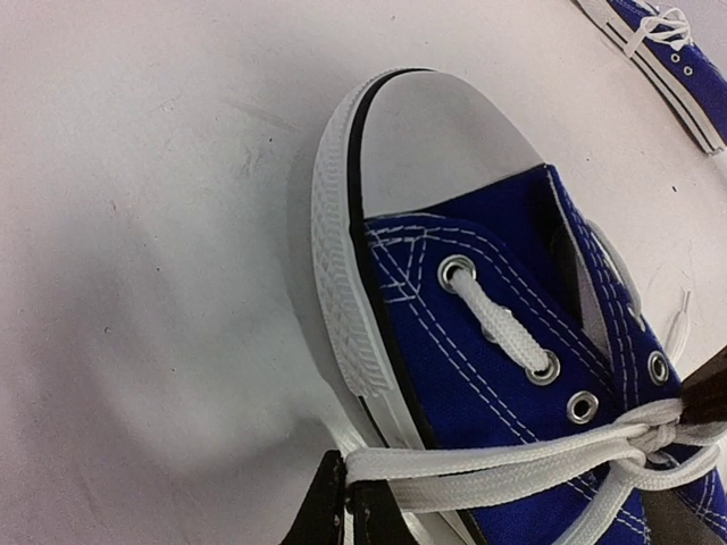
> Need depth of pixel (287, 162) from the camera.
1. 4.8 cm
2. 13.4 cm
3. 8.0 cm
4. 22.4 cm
2
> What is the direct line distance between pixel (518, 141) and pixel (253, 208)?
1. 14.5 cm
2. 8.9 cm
2
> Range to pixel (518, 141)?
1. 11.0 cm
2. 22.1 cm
1
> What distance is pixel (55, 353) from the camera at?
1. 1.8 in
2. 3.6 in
2
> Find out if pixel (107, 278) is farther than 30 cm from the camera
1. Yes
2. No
2
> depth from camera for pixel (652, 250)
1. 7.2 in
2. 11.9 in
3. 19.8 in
1
